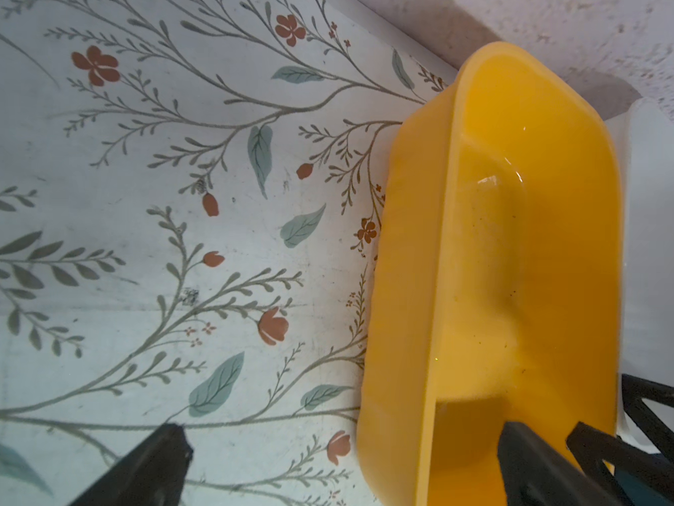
Could you estimate how far the yellow tub near (493,264) is from the camera, in metres? Format: JSON Answer: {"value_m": 0.236}
Between point (43,2) and point (442,77), what's closest to the camera? Format: JSON Answer: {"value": "point (43,2)"}
Based on this photo, what's the distance between the yellow tub near (493,264) and point (448,399), in metres? Format: JSON Answer: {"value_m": 0.092}
